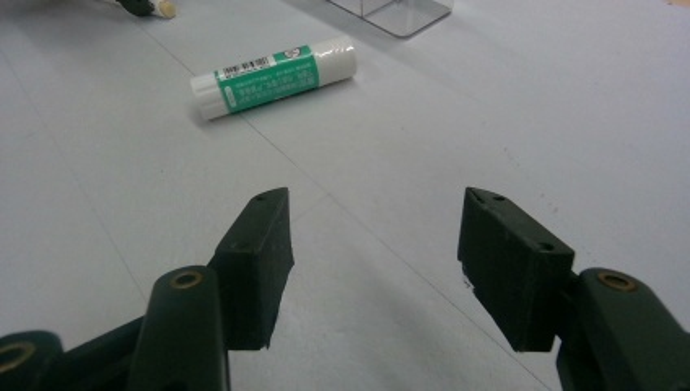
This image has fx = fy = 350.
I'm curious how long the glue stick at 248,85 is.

I make the glue stick at 248,85 about 9.6 cm.

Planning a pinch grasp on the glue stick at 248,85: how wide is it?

The glue stick at 248,85: about 2.3 cm.

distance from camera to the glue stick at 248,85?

Roughly 19.9 cm.

